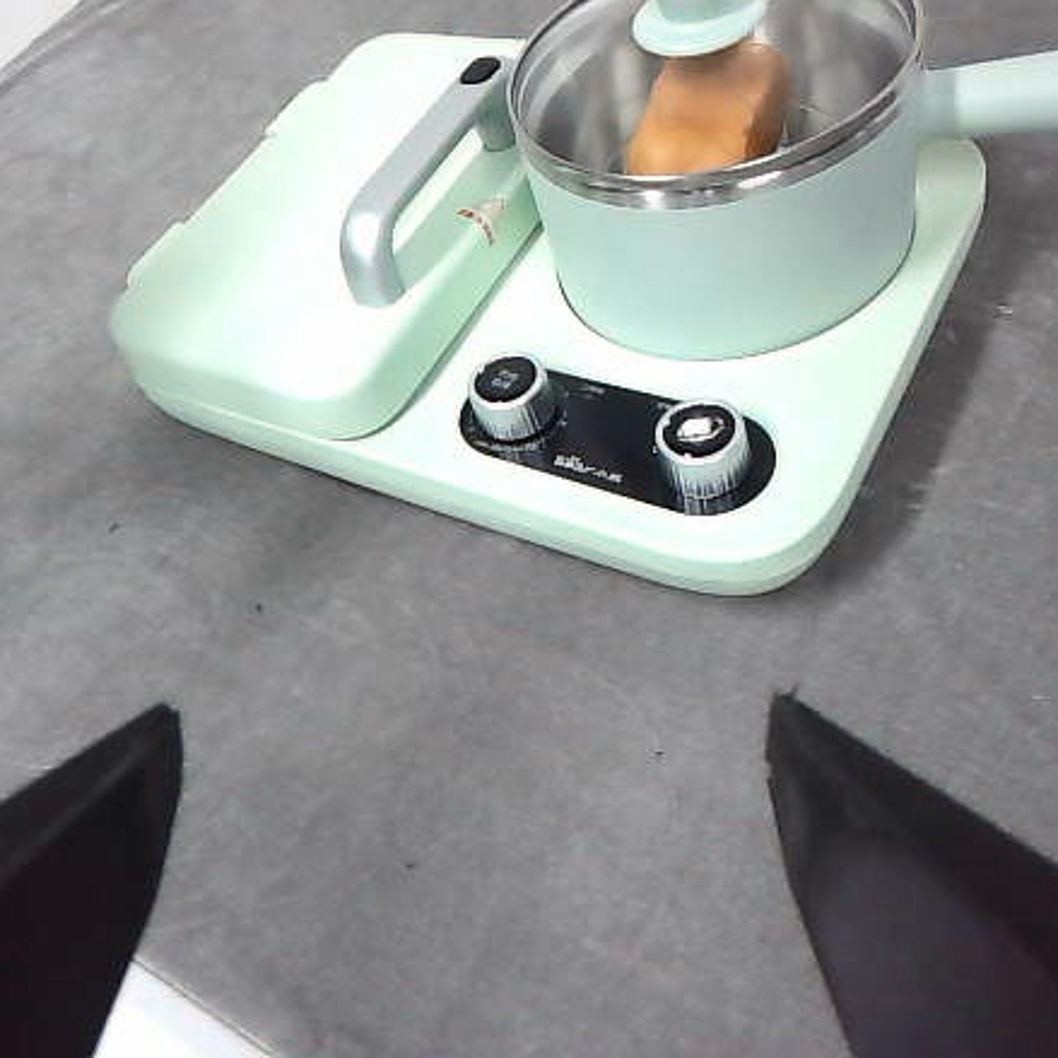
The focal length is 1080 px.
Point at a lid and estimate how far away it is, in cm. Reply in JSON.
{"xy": [830, 8], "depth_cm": 42.8}
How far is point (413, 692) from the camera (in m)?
0.448
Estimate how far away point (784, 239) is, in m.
0.393
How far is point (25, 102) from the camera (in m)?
0.901
